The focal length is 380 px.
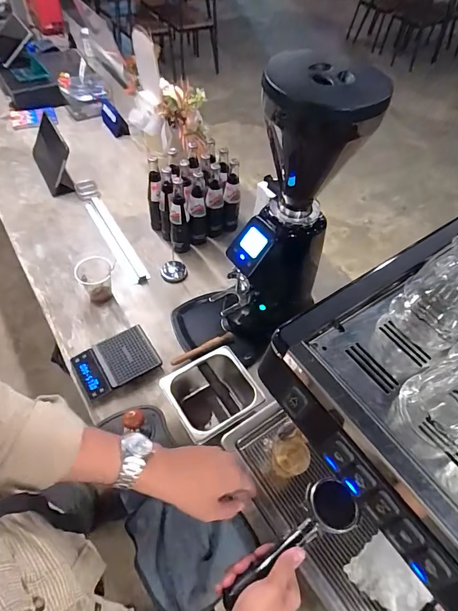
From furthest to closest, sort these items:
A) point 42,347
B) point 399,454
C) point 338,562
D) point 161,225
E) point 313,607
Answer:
1. point 42,347
2. point 161,225
3. point 313,607
4. point 338,562
5. point 399,454

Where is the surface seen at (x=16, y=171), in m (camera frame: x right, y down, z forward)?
(-0.789, -0.497, 1.397)

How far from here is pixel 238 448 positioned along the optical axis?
64.8cm

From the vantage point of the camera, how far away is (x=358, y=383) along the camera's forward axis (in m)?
0.38

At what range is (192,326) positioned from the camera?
100.7 centimetres

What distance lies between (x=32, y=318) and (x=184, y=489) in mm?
1821

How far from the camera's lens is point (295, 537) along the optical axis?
1.675 ft

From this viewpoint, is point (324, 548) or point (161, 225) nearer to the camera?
point (324, 548)

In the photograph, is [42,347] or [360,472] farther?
[42,347]

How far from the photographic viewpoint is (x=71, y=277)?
108.1 centimetres

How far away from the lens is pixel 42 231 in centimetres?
120.5

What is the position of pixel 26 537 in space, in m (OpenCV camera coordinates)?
(-0.192, 0.220, 0.358)

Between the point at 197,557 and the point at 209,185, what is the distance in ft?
2.95

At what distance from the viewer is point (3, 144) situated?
1463 millimetres

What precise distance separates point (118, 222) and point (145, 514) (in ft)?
2.88

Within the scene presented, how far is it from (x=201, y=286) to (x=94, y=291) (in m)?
0.29

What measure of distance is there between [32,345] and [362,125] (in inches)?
75.67

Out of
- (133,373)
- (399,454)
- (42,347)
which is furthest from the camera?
(42,347)

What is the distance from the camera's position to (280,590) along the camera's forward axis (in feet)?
1.47

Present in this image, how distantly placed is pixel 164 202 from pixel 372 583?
97.2 centimetres

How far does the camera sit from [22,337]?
1980 mm

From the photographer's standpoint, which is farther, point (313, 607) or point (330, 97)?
point (313, 607)

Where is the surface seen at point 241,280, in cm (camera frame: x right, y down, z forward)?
(3.0, -6.1, 91.0)
